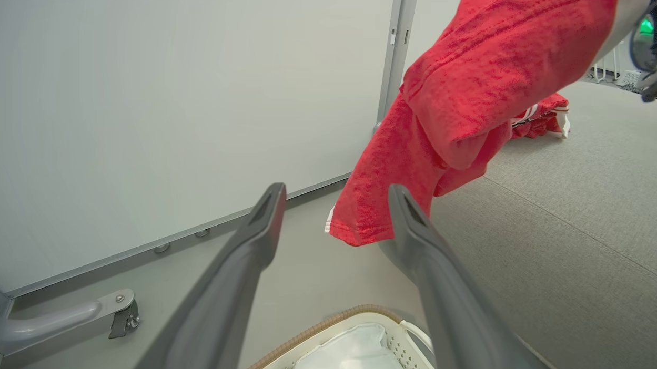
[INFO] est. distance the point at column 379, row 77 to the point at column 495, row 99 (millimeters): 638
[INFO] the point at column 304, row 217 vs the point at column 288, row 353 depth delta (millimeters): 410
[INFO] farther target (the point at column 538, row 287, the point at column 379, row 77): point at column 379, row 77
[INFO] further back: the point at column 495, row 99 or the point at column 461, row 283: point at column 495, row 99
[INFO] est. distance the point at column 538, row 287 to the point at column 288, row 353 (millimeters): 379
